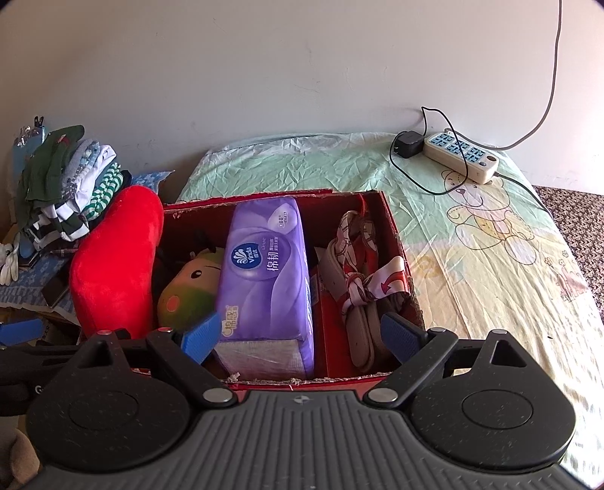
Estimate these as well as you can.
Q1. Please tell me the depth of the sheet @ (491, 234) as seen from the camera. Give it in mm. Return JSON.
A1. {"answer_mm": 376}

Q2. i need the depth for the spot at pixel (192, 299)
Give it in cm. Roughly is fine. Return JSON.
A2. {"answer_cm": 21}

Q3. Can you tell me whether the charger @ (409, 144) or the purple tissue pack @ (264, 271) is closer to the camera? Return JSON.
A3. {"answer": "purple tissue pack"}

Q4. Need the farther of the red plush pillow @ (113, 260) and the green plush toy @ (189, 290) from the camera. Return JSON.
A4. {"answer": "green plush toy"}

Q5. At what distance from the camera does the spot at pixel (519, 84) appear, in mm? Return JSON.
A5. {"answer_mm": 434}

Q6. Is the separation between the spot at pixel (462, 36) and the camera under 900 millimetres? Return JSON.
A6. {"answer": true}

